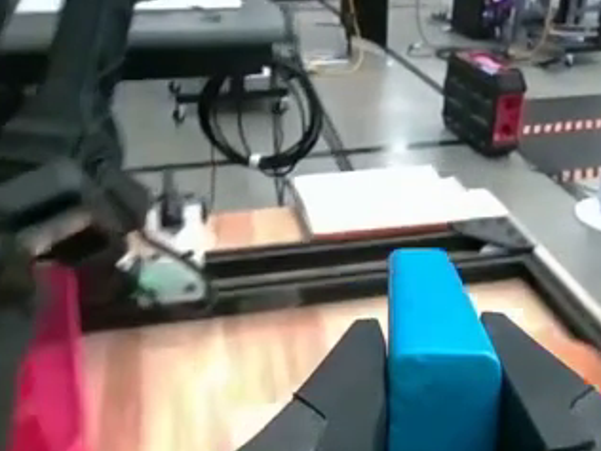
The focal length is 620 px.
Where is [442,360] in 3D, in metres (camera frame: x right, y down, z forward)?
(0.019, 0.018, 0.080)

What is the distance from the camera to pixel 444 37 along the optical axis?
4.63 m

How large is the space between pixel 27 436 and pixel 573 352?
34.3 cm

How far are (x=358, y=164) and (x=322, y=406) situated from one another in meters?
2.71

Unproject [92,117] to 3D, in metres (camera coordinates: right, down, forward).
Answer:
(-0.146, -0.076, 0.451)

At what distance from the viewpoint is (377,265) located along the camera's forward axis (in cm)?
54.2

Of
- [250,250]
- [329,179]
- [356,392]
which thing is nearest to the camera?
[356,392]

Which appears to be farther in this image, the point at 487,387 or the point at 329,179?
the point at 329,179

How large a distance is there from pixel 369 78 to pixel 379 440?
153.84 inches

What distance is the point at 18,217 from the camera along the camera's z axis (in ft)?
0.86

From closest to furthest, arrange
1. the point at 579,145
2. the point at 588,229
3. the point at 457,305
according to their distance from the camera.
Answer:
the point at 457,305 → the point at 588,229 → the point at 579,145

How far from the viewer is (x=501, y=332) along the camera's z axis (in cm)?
9.5

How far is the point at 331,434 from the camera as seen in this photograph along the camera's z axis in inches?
2.56

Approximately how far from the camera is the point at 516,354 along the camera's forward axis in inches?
3.31

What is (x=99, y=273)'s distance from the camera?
0.49 metres

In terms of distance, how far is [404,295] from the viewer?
10.5 centimetres

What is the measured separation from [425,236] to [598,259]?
1732 millimetres

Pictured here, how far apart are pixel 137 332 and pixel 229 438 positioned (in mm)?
140

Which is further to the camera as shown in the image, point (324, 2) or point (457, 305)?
point (324, 2)

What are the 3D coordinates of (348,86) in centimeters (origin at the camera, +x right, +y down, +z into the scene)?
(30.1, -83.5, 373.4)

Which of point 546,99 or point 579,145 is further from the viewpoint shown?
point 546,99

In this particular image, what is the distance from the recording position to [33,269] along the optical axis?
27.0 cm

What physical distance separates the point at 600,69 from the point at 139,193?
4.07m
